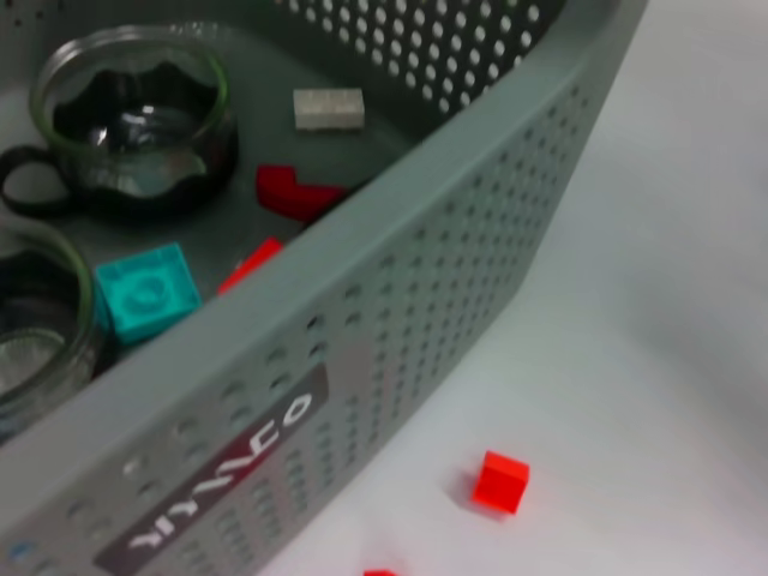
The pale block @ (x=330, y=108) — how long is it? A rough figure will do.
It's 3 cm long.
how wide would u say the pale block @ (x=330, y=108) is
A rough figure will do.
2 cm or so.
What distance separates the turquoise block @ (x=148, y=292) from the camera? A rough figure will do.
Approximately 28 cm.
